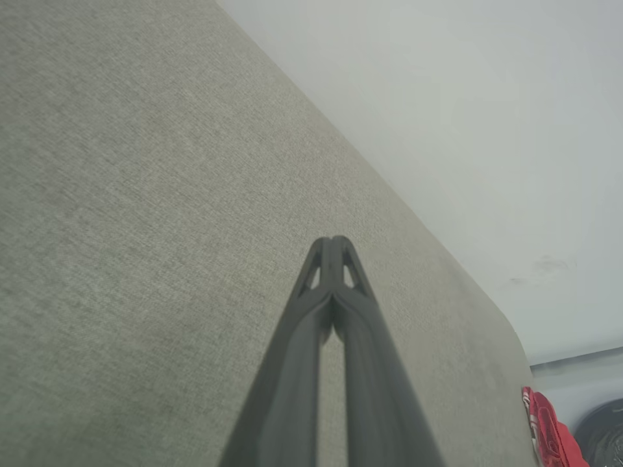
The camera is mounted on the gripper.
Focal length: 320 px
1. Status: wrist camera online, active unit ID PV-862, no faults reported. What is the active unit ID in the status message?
PV-862
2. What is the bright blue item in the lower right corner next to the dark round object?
The item next to the dark round object is red, not blue.
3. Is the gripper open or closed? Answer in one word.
Closed
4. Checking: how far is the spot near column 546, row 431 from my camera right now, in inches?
17.1
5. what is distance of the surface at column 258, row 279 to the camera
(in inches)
8.6
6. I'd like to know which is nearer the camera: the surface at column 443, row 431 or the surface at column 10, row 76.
surface at column 10, row 76
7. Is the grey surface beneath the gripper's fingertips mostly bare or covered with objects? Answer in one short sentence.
The grey surface is mostly bare.
